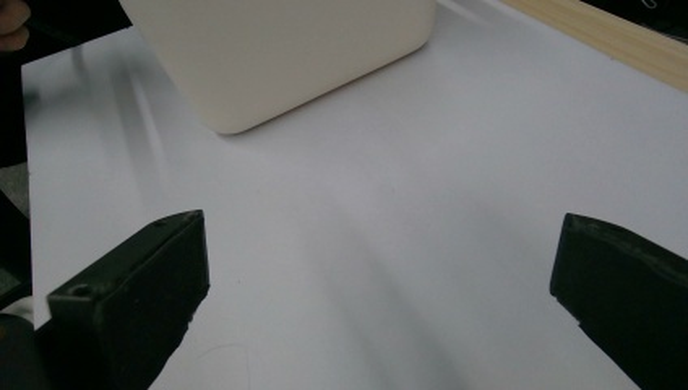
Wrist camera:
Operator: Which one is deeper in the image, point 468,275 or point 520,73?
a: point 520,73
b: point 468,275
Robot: a
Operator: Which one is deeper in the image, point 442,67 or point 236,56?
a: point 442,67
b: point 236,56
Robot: a
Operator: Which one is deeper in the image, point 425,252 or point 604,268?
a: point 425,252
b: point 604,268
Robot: a
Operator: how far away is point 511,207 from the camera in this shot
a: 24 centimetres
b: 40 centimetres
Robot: a
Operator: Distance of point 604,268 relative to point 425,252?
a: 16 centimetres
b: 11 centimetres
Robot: a
